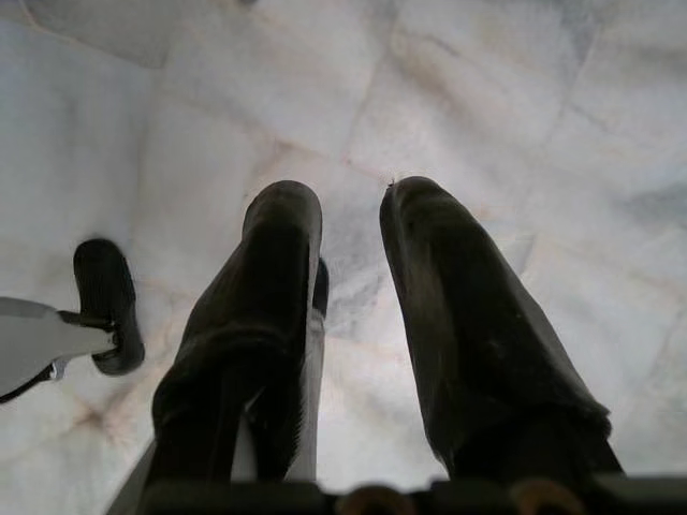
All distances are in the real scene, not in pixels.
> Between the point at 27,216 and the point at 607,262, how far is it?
863 millimetres
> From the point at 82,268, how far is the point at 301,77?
404 millimetres
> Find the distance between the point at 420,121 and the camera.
638 millimetres
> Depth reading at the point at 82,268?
594 millimetres
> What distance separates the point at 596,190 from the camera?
667 millimetres
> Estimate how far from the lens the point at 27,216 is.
613 millimetres
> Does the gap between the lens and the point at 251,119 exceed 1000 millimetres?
nope
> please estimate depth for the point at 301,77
625 millimetres
